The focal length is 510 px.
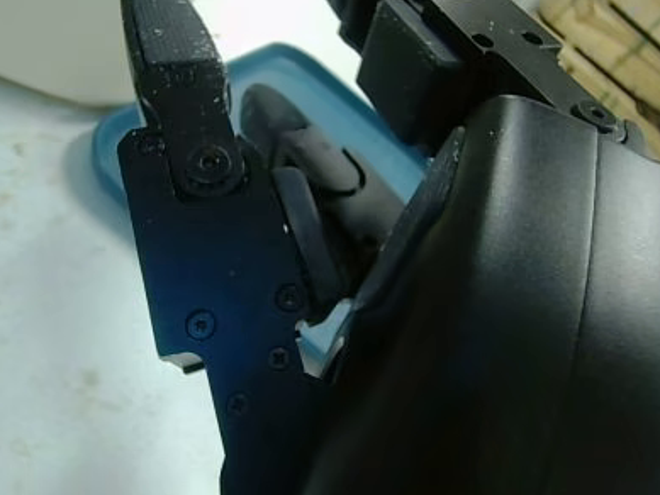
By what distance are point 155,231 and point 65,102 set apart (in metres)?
0.168

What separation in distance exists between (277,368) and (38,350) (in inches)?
4.43

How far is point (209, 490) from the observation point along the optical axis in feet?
0.538

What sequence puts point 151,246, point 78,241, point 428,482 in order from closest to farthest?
point 428,482, point 151,246, point 78,241

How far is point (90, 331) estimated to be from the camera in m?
0.168

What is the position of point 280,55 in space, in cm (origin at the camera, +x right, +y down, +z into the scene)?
(-3.3, -12.8, 33.2)

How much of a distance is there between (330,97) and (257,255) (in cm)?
27.9

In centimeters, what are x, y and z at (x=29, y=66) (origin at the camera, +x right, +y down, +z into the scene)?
(-12.6, -7.6, 21.1)

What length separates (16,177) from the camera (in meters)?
0.181

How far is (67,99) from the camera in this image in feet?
0.721

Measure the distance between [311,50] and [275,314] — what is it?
328 millimetres

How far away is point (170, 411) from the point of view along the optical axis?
0.170 metres

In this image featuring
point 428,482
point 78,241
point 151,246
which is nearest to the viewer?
point 428,482

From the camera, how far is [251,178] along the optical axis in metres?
0.082

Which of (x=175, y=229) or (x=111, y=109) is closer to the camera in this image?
(x=175, y=229)

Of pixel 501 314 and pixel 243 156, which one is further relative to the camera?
pixel 243 156

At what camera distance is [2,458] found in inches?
5.40

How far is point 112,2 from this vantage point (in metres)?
0.207

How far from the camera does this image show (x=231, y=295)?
0.080 meters

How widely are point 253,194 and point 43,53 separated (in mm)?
181

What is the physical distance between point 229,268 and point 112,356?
10.8 centimetres

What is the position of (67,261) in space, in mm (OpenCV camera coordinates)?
(-90, 5, 176)

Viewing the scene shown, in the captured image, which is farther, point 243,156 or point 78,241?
point 78,241
